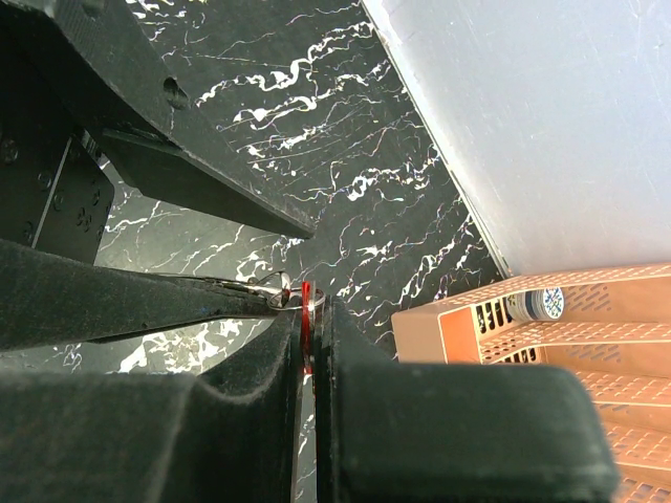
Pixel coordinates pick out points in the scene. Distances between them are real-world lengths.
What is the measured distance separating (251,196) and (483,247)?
2.014 ft

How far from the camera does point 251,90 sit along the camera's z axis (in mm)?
490

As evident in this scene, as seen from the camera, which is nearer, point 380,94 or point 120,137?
point 120,137

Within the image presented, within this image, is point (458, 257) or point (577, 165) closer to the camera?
point (577, 165)

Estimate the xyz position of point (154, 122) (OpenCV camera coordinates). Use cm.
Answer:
(-4.8, -3.5, 10.7)

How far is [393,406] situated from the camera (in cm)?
3.6

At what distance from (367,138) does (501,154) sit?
21.4 cm

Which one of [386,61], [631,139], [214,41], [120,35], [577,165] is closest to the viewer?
[120,35]

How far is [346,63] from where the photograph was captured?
0.575m

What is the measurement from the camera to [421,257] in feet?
2.002

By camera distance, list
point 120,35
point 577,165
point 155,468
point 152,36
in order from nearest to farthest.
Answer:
point 155,468, point 120,35, point 152,36, point 577,165

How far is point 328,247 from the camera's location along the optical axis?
52.3cm

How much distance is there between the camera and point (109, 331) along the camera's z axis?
0.100 meters

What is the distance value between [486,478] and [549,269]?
0.737m

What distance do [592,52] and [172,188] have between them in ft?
1.779

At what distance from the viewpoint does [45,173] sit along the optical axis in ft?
0.347

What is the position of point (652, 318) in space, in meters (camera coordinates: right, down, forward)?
(0.443, 0.088, 0.571)

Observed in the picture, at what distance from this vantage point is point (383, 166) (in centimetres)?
58.9

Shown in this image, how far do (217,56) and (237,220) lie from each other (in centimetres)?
38.7

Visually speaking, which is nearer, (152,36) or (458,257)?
(152,36)

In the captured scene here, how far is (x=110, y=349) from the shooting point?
380mm

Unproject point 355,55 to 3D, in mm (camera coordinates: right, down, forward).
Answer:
(28, -286, 586)

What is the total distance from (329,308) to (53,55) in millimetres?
90
